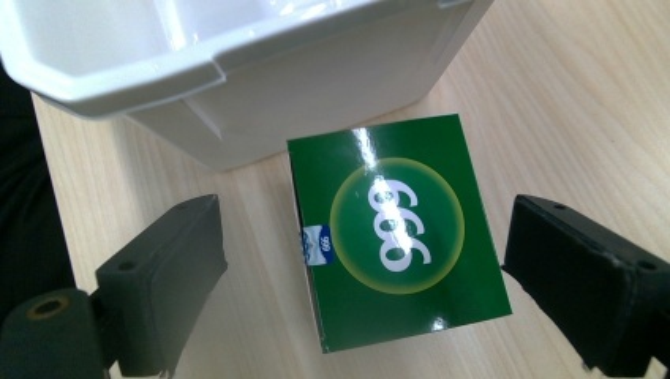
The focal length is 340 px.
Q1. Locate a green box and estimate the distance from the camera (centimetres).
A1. (395, 232), 13.7 cm

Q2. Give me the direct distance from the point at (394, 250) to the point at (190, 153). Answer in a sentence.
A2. Measured point to point, the point at (394, 250) and the point at (190, 153) are 10.7 cm apart.

